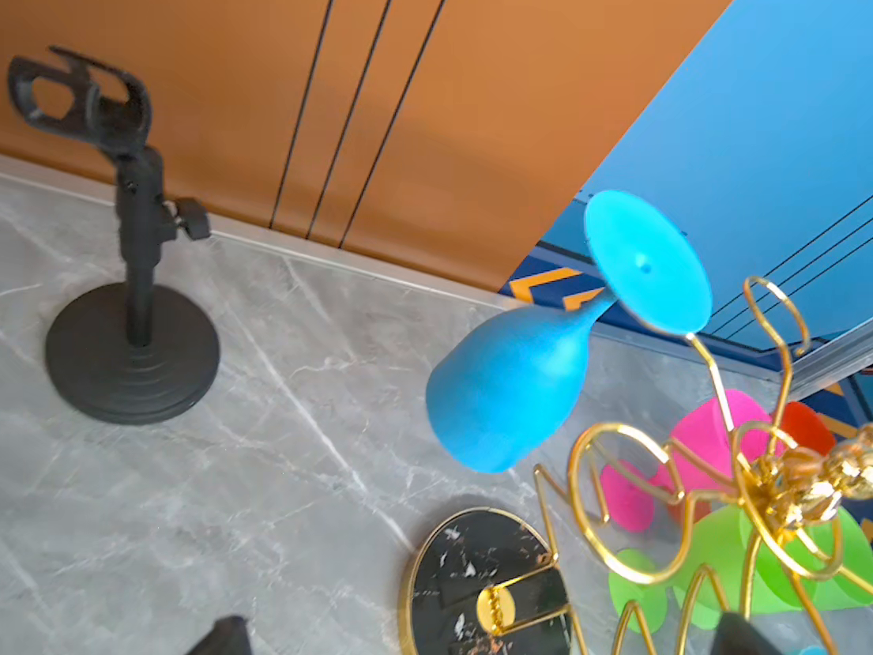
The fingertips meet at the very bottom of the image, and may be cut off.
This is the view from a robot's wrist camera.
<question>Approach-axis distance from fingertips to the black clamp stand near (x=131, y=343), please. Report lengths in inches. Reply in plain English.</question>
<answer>Counting only the direction the gripper points, the black clamp stand near (x=131, y=343) is ahead of the jaw tips by 11.5 inches.</answer>
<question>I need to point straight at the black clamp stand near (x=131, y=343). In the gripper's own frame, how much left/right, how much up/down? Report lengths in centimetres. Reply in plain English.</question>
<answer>To center the black clamp stand near (x=131, y=343) on the tool axis, the gripper moves 25.6 centimetres left and 8.8 centimetres down.</answer>
